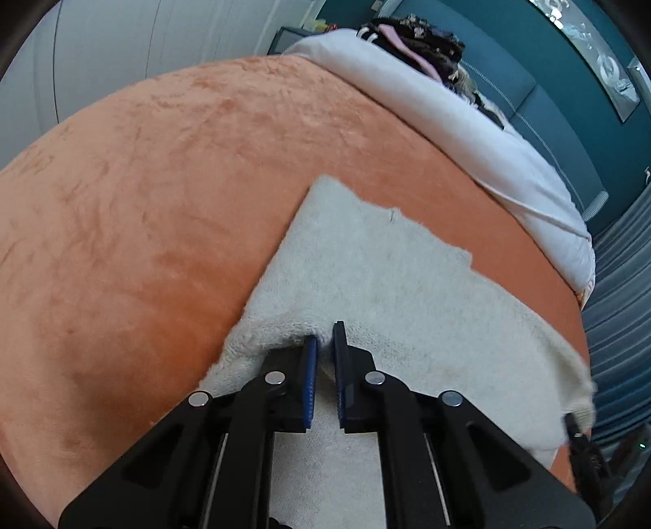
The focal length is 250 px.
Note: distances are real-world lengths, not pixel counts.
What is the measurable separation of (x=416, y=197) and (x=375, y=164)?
0.075 meters

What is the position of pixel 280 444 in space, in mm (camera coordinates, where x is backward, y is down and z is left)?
(-107, 94, 24)

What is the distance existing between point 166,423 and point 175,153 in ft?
0.720

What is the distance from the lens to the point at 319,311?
15.2 centimetres

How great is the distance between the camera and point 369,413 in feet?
0.210

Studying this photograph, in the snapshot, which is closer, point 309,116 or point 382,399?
point 382,399

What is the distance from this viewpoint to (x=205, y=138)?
0.679 feet

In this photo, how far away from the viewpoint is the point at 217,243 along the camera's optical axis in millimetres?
164

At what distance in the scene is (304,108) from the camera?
1.070ft

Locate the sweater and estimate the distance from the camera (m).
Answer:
(378, 285), 0.195 m

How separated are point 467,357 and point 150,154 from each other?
1.171ft

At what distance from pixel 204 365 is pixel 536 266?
792 mm

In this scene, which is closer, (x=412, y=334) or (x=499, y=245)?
(x=412, y=334)

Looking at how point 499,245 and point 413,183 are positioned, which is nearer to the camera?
point 413,183

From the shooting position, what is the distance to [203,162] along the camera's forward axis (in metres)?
0.193

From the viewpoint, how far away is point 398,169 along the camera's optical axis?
0.352 metres

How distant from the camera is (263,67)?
0.365m

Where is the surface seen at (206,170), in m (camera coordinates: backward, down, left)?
(-0.190, -0.084, 0.104)
